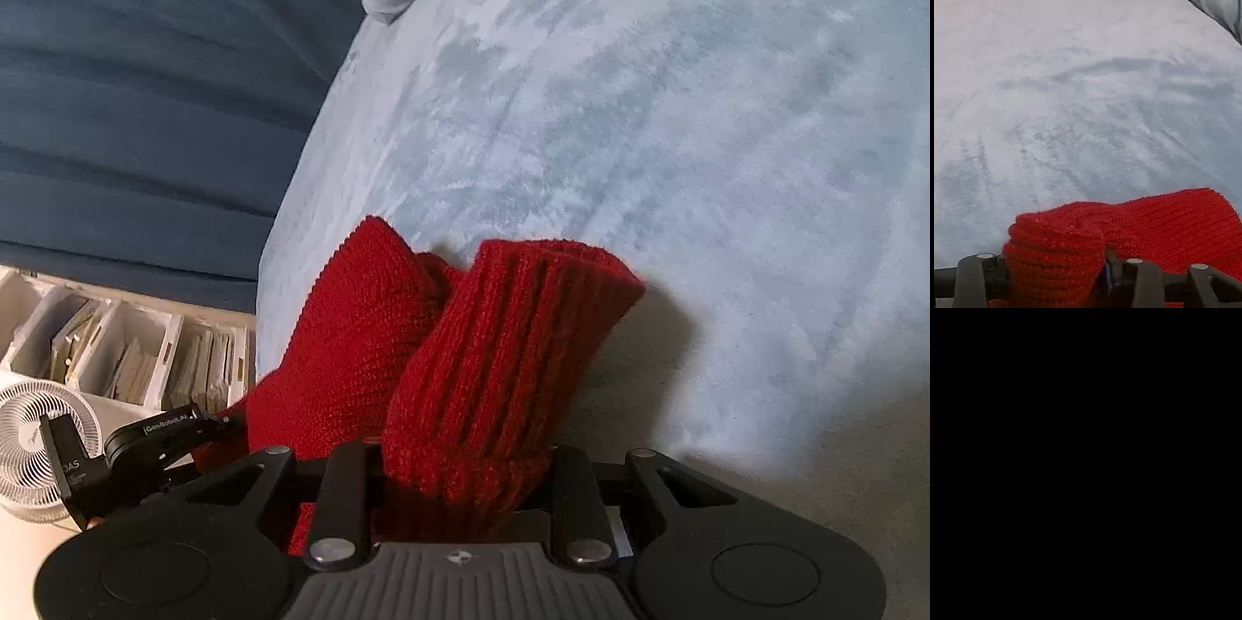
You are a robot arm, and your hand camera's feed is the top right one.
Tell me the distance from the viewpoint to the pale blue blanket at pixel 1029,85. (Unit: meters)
0.35m

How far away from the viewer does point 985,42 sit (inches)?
15in

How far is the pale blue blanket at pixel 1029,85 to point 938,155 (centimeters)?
14cm

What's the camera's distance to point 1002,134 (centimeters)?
30cm

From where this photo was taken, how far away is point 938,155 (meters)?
0.26m

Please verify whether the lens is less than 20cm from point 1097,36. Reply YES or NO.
NO

